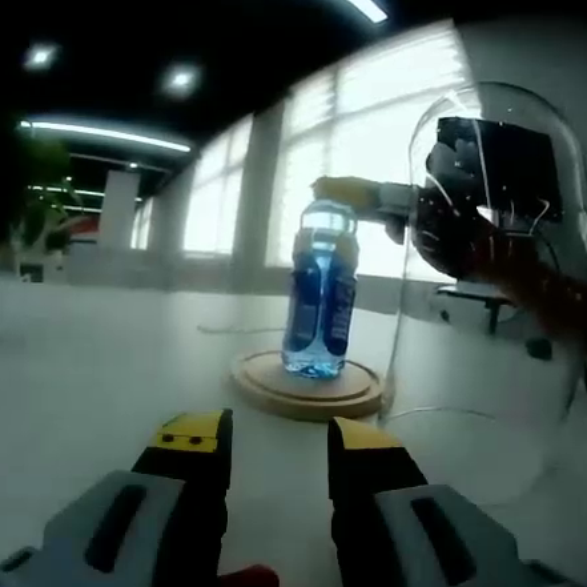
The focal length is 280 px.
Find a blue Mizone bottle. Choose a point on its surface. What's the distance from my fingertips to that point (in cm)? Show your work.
Where the fingertips would meet: at (288, 405), depth ≈ 12.4 cm
Blue Mizone bottle: at (325, 244), depth ≈ 26.6 cm
Forward = object depth - fingertip depth = 26.6 - 12.4 = 14.2 cm
Right of the fingertips ≈ 3.3 cm
Down from the fingertips ≈ -10.1 cm
Distance = √(forward² + right² + down²) = √(14.2² + 3.3² + (-10.1)²) = 17.7 cm
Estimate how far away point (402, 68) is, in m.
1.340
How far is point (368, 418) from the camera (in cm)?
23.4
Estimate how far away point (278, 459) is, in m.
0.173
